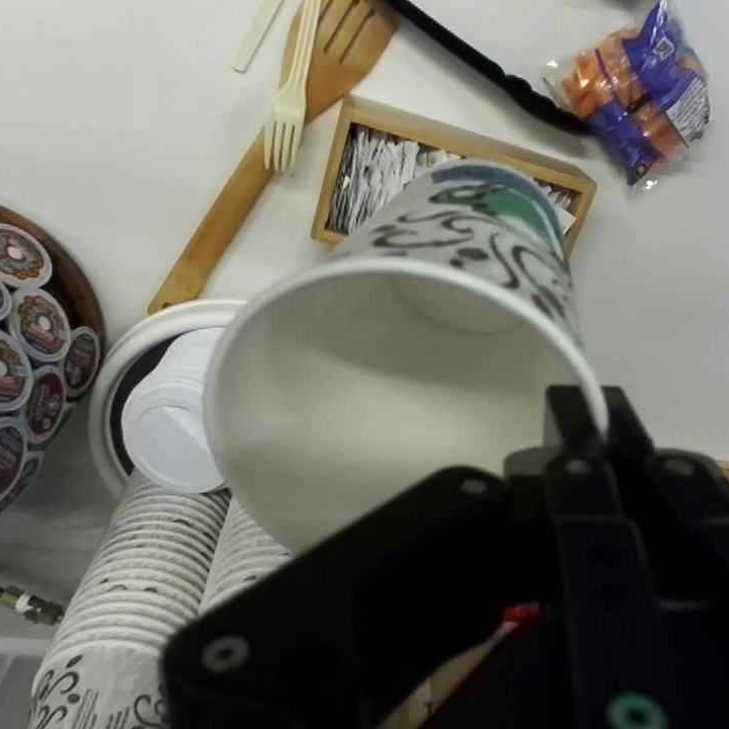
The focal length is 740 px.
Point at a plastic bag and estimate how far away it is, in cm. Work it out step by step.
Pixel: (628, 84)
Edge pixels: (591, 129), (702, 65)
Apparent size = sqrt((702 - 591)**2 + (129 - 65)**2) = 128 px
Actual size ~ 8.2 cm
Distance = focal length * actual size / apparent size = 740 * 8.2 / 128 = 47.4 cm
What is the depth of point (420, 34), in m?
0.496
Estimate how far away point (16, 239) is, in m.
0.500
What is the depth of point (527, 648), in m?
0.090
